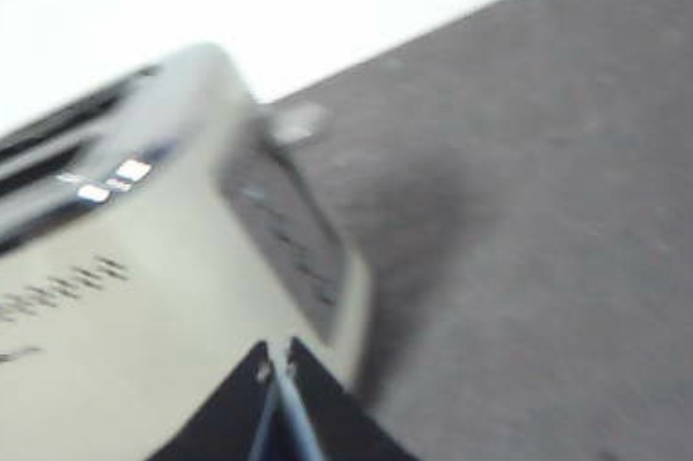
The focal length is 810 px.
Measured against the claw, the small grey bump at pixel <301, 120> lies right.
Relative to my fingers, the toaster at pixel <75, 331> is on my left.
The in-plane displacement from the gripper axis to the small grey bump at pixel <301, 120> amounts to 1.1 cm to the right and 3.5 cm down.
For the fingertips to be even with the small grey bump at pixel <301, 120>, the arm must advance 28.6 cm.
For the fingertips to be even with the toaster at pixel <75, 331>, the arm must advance 22.3 cm.
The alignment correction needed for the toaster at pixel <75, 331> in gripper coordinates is 9.4 cm to the left and 11.8 cm down.
